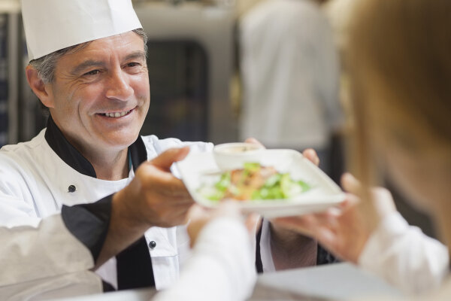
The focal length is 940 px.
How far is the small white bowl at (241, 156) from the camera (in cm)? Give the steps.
Endpoints: (213, 155), (265, 148)
Physical span ≈ 7.4 cm
Apparent span = √((265 − 213)² + (155 − 148)²) = 52 px
Depth = focal length × physical span / apparent span = 940 × 7.4 / 52 = 133.8 cm
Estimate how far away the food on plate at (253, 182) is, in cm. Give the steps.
Endpoints: (198, 189), (310, 187)
Physical span ≈ 15.2 cm
Apparent span = √((310 − 198)² + (189 − 187)²) = 112 px
Depth = focal length × physical span / apparent span = 940 × 15.2 / 112 = 127.6 cm
